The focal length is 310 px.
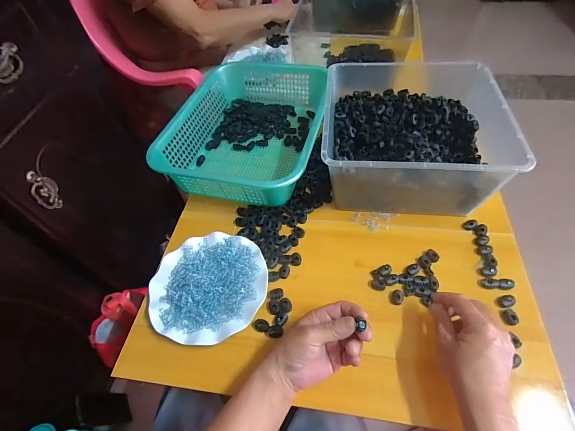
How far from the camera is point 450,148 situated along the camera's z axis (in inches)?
23.11

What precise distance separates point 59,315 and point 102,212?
24.9 cm

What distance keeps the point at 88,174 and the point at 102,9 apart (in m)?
0.59

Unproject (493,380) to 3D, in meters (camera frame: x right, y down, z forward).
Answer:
(0.218, 0.175, 0.329)

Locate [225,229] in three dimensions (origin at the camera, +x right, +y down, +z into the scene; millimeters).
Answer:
(-128, 28, 638)

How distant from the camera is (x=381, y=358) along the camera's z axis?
0.44 m

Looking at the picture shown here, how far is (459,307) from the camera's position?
1.250 ft

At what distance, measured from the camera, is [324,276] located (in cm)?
50.7

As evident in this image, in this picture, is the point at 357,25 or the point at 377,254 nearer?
the point at 377,254

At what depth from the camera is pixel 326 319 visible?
16.18 inches

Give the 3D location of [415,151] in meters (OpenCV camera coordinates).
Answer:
(0.223, -0.112, 0.540)

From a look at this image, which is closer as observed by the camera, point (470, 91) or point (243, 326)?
point (243, 326)

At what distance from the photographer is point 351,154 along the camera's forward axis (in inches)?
23.44

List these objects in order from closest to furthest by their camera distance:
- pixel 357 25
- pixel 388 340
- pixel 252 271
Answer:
pixel 388 340
pixel 252 271
pixel 357 25

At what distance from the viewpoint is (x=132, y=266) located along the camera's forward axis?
87.1cm

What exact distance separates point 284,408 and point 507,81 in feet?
6.16

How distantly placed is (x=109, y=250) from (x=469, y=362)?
0.81 m

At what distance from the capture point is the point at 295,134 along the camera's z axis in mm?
712

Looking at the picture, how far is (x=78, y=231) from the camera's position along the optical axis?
0.71 metres

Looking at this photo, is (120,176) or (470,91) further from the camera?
(120,176)

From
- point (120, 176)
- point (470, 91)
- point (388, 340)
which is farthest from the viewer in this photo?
point (120, 176)

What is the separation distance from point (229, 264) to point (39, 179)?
38.8 cm
